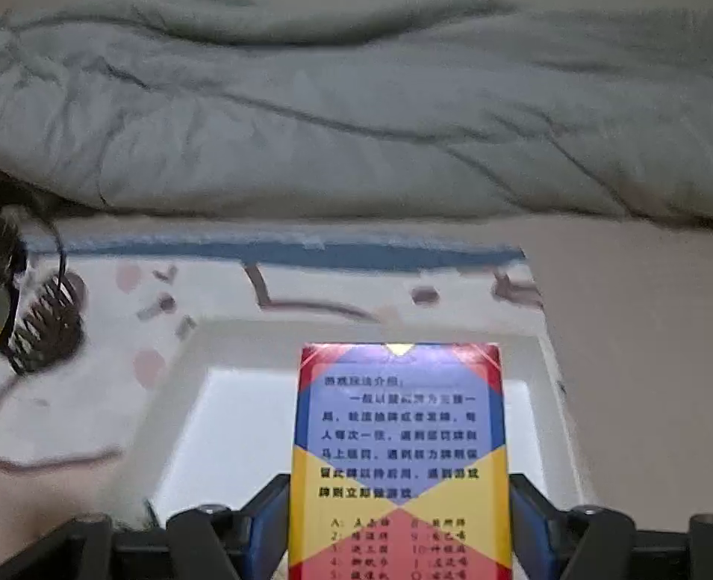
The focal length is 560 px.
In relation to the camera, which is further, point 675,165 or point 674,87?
point 674,87

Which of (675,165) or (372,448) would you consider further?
(675,165)

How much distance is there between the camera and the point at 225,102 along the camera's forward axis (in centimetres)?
75.4

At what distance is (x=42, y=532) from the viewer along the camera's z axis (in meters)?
0.31

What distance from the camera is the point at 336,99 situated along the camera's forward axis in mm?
723

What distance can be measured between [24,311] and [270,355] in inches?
12.21

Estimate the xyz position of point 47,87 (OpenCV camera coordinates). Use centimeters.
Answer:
(-47.5, -31.9, 71.8)

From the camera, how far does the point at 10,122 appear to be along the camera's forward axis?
2.182 feet

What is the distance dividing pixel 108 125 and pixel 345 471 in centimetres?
74.6

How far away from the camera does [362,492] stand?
123mm

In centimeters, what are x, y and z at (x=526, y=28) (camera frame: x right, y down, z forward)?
(29.1, -47.4, 88.4)

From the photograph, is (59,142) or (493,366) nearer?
(493,366)

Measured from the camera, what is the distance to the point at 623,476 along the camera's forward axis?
14.02 inches

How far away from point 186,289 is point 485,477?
1.484ft

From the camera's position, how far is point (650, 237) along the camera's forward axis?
681 millimetres

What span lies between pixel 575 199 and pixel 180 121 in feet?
1.82

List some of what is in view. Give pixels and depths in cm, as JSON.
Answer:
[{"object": "patterned mat", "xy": [20, 449], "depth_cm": 37.1}, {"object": "rumpled grey duvet", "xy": [393, 113], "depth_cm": 70.8}, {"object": "white tray", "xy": [550, 419], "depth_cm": 35.1}]

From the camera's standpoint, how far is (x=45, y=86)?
2.359 ft
